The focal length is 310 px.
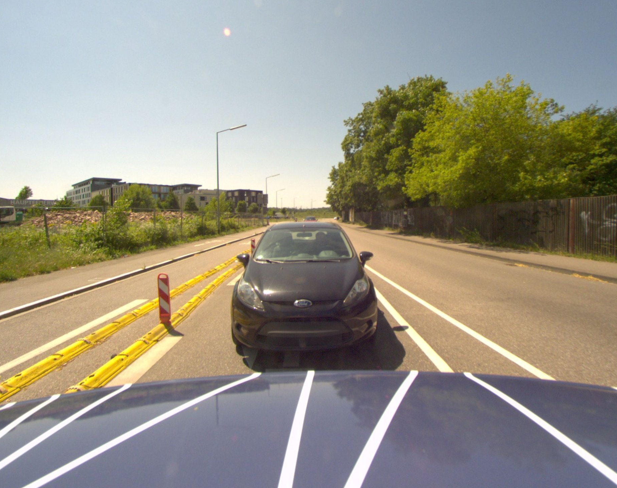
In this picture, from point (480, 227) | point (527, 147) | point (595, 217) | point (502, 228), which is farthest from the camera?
point (480, 227)

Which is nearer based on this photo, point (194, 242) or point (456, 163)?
point (456, 163)

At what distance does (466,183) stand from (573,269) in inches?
256

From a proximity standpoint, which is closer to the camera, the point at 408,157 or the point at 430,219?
the point at 430,219

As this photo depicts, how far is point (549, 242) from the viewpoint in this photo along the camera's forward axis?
1179 centimetres

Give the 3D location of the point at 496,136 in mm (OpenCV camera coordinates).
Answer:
(8600, -4934, 13486)

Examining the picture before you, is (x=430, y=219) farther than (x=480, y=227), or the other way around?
(x=430, y=219)

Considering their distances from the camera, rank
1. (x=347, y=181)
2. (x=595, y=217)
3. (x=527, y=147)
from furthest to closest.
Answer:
1. (x=347, y=181)
2. (x=527, y=147)
3. (x=595, y=217)

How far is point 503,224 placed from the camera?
1422 cm

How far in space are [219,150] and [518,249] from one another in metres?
20.9

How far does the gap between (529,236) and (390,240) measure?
901cm

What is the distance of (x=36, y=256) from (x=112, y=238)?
7.92 ft

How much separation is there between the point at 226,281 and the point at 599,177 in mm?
60344

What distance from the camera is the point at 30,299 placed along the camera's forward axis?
6536mm

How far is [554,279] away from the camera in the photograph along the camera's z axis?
27.4 feet

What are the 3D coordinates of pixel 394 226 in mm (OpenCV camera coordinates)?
(8185, -1746, 29033)

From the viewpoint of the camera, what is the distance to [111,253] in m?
11.6

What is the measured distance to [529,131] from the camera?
14911 millimetres

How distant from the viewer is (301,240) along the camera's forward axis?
460cm

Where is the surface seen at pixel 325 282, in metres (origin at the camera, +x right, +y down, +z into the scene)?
(0.20, 0.42, 3.53)

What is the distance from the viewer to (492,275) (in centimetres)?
879

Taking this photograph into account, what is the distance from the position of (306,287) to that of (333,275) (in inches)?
14.9

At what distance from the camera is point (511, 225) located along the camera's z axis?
13.7 meters
